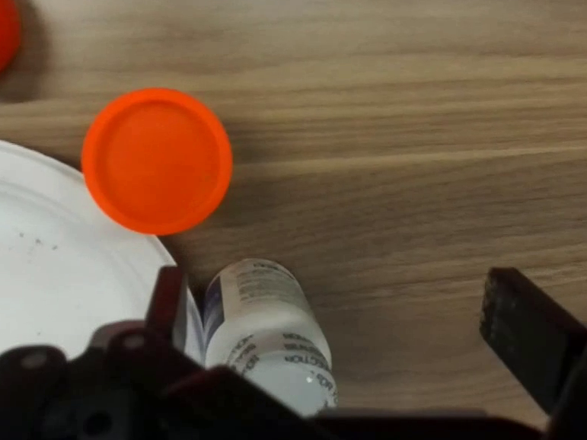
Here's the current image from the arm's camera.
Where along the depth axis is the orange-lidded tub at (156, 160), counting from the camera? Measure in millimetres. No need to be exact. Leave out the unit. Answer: 188
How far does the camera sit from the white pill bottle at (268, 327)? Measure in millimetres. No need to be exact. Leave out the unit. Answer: 191
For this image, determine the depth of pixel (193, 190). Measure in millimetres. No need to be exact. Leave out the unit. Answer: 191
